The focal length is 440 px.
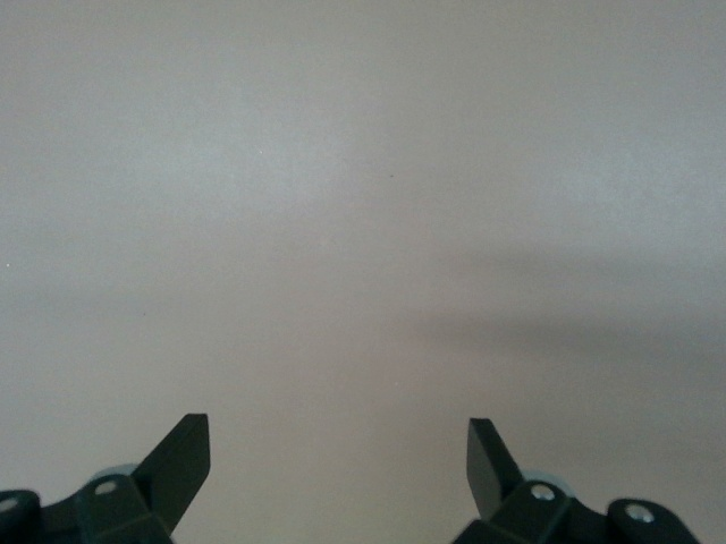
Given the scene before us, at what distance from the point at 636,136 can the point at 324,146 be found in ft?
1.24

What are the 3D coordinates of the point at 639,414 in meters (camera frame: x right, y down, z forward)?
(0.355, 0.179, 0.568)

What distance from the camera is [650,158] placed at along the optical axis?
1.727 ft

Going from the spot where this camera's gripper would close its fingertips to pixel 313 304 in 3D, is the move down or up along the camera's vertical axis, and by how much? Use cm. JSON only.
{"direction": "up", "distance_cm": 2.6}

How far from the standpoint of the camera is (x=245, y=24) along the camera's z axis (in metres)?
0.53

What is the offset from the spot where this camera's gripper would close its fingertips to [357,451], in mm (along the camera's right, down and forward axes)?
(-1, 176, 434)

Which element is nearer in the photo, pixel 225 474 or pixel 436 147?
pixel 436 147

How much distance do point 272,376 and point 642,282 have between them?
1.610ft

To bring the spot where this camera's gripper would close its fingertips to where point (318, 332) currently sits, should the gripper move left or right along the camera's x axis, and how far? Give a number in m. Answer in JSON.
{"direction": "left", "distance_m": 0.053}

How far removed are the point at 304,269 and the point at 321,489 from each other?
0.31m

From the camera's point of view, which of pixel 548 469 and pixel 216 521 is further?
pixel 216 521

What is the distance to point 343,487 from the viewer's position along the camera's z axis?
60.7 cm

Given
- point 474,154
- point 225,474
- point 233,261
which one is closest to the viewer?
point 474,154

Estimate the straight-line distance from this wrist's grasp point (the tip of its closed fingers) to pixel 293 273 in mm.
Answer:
420

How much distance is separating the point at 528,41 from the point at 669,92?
0.18 m

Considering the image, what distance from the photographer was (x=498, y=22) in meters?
0.52

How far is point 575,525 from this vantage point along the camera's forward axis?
0.326ft

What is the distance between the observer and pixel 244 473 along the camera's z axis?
2.010ft

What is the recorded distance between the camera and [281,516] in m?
0.62

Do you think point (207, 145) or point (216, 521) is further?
point (216, 521)

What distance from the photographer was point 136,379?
60.3 cm

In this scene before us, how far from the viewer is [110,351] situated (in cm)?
60.0

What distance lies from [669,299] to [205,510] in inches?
27.07

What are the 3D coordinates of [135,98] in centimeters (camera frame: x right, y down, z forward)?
(-29.2, -22.7, 55.2)

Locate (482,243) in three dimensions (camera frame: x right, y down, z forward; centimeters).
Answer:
(14.6, -4.2, 55.2)

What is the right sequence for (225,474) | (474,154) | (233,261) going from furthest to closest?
(225,474) → (233,261) → (474,154)

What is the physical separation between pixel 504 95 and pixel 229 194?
361 millimetres
